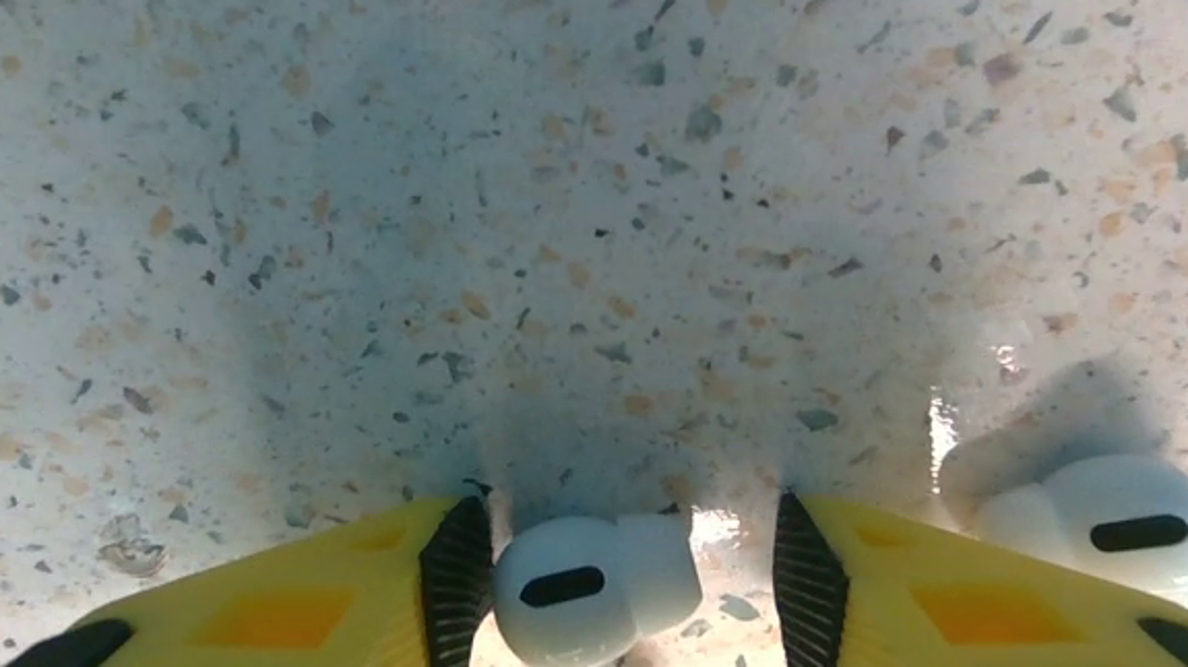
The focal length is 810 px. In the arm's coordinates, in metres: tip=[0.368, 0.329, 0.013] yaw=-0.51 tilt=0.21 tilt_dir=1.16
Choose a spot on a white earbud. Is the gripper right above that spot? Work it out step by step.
White earbud: pixel (1122, 519)
Where the gripper would land: (626, 537)
Gap right in the image: about 0.049 m
Gap up in the image: about 0.010 m
Image right, in the arm's axes = (cos(yaw), sin(yaw)) = (cos(-0.51), sin(-0.51)) = (0.873, -0.488)
Image up, in the arm's axes = (-sin(yaw), cos(yaw)) = (0.488, 0.873)
Move = gap right * image right + gap up * image up = 0.049 * (0.873, -0.488) + 0.010 * (0.488, 0.873) = (0.048, -0.015) m
New position = tip + move = (0.368, 0.329) + (0.048, -0.015) = (0.416, 0.314) m
Length of the move = sqrt(0.048^2 + (-0.015)^2) = 0.050 m
Lined up (within 0.02 m)? 0.050 >= 0.02, so no
